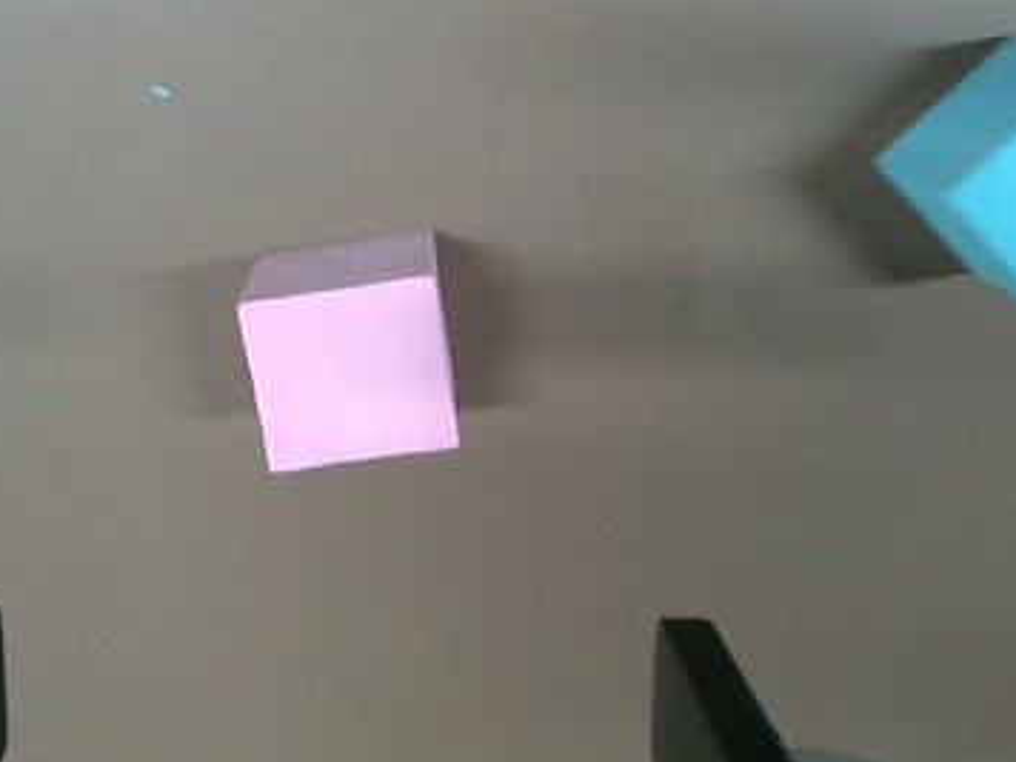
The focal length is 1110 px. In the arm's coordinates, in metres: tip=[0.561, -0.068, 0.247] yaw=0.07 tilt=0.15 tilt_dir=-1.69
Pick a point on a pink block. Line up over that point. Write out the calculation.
Pink block: at (343, 326)
Going straight down, the gripper lands at: (383, 314)
Offset right in the image ~ -0.012 m
Offset up in the image ~ -0.004 m
Image right, in the arm's axes = (cos(yaw), sin(yaw)) = (cos(0.07), sin(0.07)) = (0.998, 0.070)
Image up, in the arm's axes = (-sin(yaw), cos(yaw)) = (-0.070, 0.998)
Move = offset right * image right + offset up * image up = -0.012 * (0.998, 0.070) + (-0.004) * (-0.070, 0.998) = (-0.012, -0.005) m
Target = tip + move = (0.561, -0.068) + (-0.012, -0.005) = (0.549, -0.073) m
Distance to move = sqrt((-0.012)**2 + (-0.005)**2) = 0.013 m
Lined up before moving (within 0.02 m)? 0.013 < 0.02, so yes
